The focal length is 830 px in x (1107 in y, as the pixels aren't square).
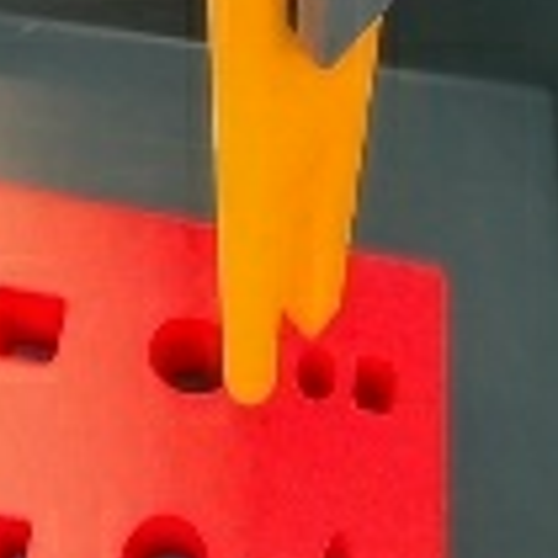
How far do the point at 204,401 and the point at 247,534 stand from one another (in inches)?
1.74

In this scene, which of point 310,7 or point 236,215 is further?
point 236,215

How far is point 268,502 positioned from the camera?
343mm

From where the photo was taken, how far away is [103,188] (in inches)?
17.32

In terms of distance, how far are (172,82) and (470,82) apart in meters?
0.175

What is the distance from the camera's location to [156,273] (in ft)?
1.221

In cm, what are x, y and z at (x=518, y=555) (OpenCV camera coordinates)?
(10.9, 9.3, 39.6)

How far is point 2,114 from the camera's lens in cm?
45.0

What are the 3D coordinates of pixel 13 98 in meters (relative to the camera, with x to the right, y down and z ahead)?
(-0.149, -0.076, 0.454)

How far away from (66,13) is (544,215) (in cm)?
28.4

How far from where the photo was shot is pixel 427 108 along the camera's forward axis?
0.476m

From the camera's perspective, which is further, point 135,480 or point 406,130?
point 406,130

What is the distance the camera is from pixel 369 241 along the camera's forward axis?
17.45 inches

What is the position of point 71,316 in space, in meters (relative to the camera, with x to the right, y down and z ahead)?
(-0.090, 0.012, 0.362)

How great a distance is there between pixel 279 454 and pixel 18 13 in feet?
0.846

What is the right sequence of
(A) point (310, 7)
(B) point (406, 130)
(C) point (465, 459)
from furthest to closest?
(B) point (406, 130) → (C) point (465, 459) → (A) point (310, 7)

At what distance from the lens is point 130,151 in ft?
1.473

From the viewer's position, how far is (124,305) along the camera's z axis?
36.5cm

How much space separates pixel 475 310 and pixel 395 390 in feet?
0.296

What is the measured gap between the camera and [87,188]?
439mm

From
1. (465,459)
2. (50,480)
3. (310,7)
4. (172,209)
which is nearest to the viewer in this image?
(310,7)

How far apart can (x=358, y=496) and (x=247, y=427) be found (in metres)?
0.050

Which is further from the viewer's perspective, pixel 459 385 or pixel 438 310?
pixel 459 385
